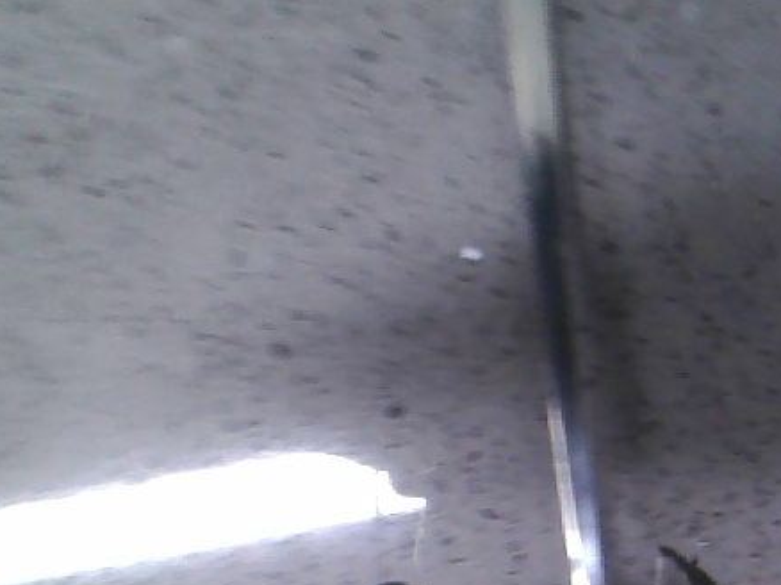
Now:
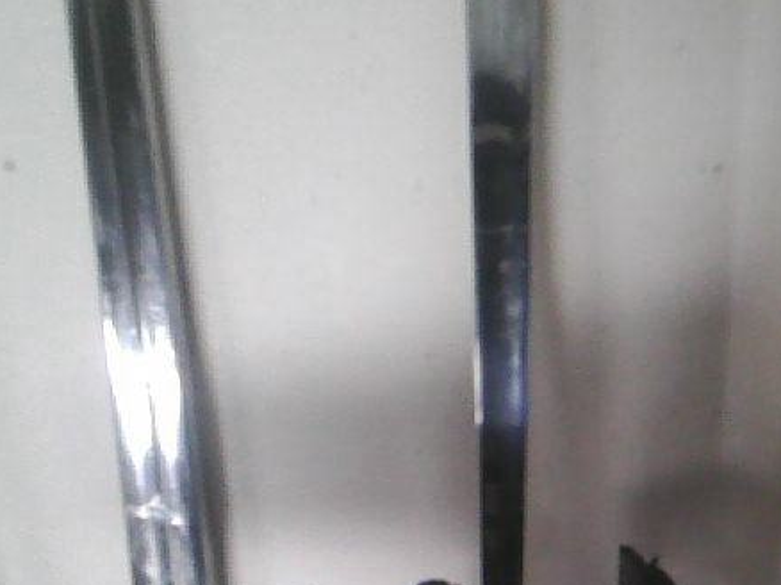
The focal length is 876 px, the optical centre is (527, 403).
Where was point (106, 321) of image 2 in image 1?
out of view
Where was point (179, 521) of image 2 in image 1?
out of view
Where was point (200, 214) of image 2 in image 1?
out of view
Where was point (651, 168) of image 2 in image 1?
out of view
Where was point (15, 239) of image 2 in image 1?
out of view
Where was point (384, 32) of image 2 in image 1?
out of view
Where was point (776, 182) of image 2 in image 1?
out of view
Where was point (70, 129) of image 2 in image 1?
out of view
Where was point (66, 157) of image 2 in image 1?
out of view
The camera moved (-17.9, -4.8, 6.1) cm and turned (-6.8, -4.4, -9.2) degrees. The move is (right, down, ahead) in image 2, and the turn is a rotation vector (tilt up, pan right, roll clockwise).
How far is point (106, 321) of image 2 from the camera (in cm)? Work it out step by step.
Match in image 1: out of view, so can't triangulate
Depth ≈ 12.4 cm
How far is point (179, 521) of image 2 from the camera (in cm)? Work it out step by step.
Match in image 1: out of view, so can't triangulate
Depth ≈ 13.4 cm
